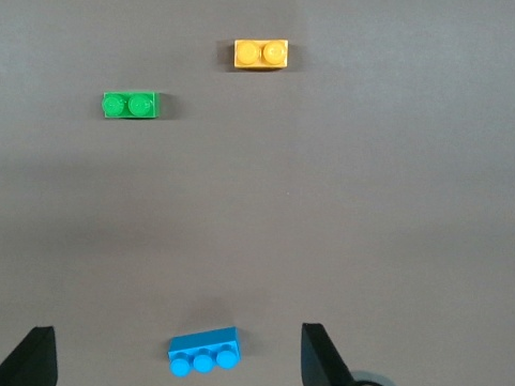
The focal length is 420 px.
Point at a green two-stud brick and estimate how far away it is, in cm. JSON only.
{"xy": [121, 104], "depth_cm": 49.1}
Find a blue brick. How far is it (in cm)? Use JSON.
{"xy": [205, 350], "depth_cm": 55.4}
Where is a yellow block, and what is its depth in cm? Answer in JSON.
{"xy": [254, 53], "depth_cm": 48.5}
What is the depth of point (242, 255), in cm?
57.0
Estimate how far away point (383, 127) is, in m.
0.532
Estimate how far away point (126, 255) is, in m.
0.579
